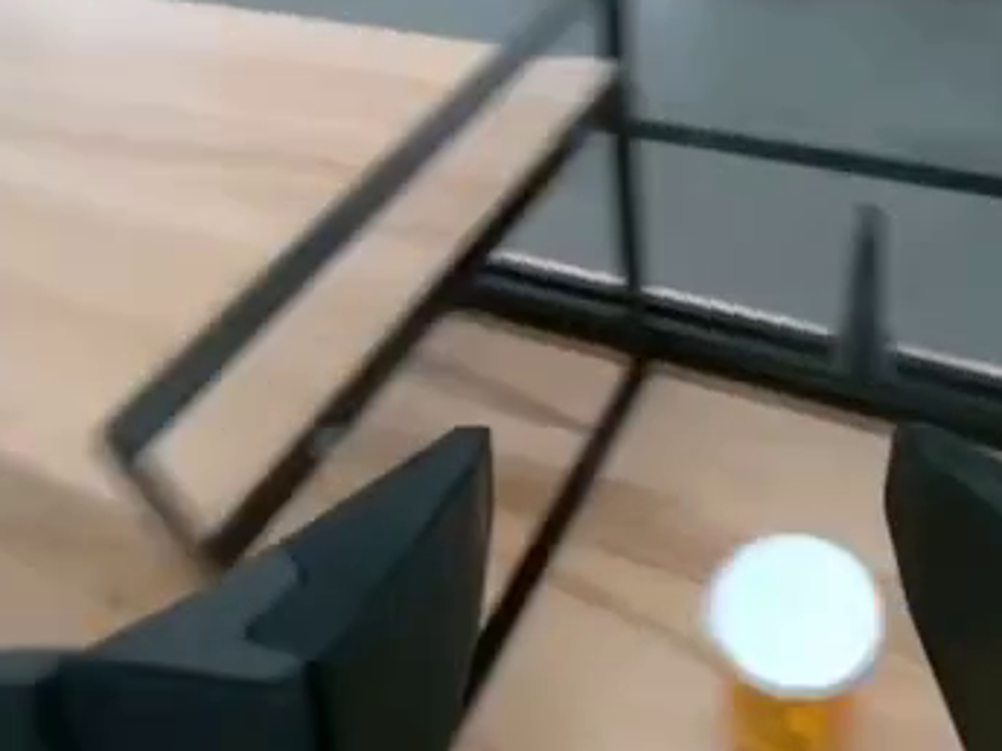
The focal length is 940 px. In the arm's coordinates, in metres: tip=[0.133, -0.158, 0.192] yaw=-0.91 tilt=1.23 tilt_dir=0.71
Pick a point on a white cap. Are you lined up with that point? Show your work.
White cap: pixel (790, 609)
Spot straight below the gripper: (722, 715)
Gap right in the image ≈ 0.019 m
Gap up in the image ≈ 0.067 m
Image right, in the arm's axes = (cos(yaw), sin(yaw)) = (cos(-0.91), sin(-0.91)) = (0.614, -0.790)
Image up, in the arm's axes = (-sin(yaw), cos(yaw)) = (0.790, 0.614)
Move = gap right · image right + gap up · image up = 0.019 · (0.614, -0.790) + 0.067 · (0.790, 0.614) = (0.065, 0.026) m
New position = tip + move = (0.133, -0.158) + (0.065, 0.026) = (0.198, -0.132) m
Length of the move = √(0.065² + 0.026²) = 0.070 m
Lined up (within 0.02 m)? 0.070 ≥ 0.02, so no
